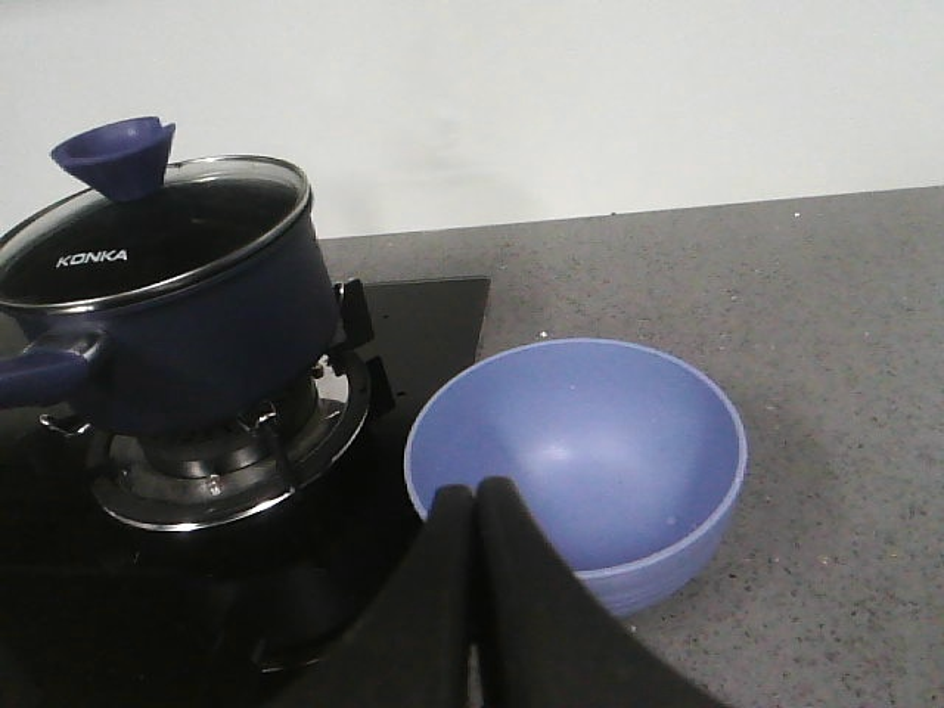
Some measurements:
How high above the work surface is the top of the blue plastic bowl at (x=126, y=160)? Around 19.2 cm.
